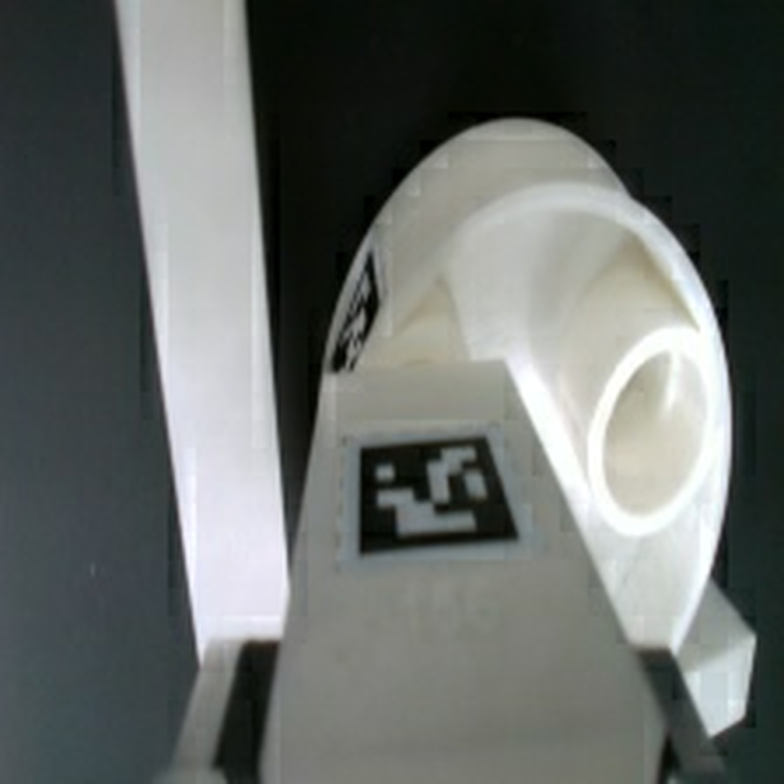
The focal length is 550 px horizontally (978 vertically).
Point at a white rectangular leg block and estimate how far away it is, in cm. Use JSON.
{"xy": [187, 68], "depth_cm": 9.4}
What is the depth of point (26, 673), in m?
0.141
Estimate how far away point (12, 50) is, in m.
0.111
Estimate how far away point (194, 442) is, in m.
0.110
